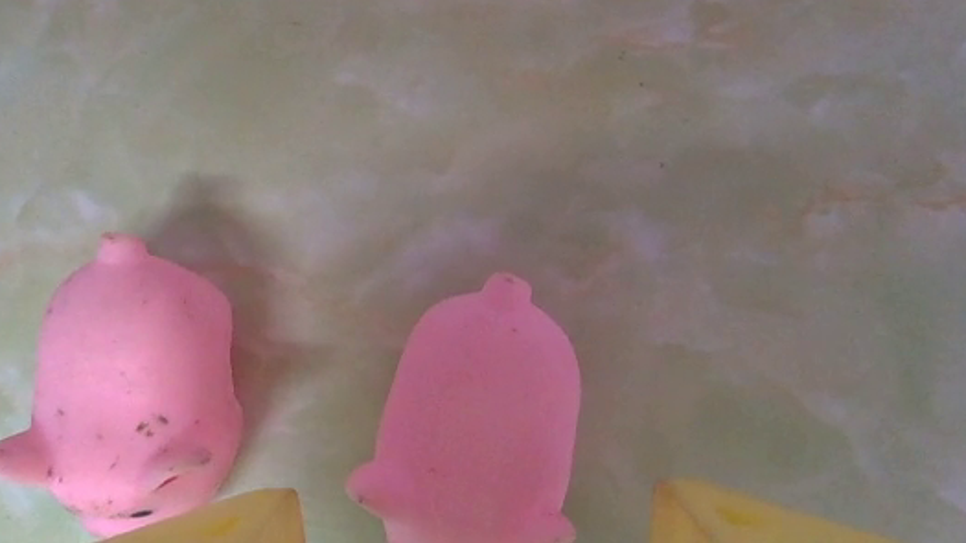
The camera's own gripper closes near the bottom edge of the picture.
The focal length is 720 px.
How far are the fingers' ends from the pink pig at pixel (133, 439)?
Answer:
53 mm
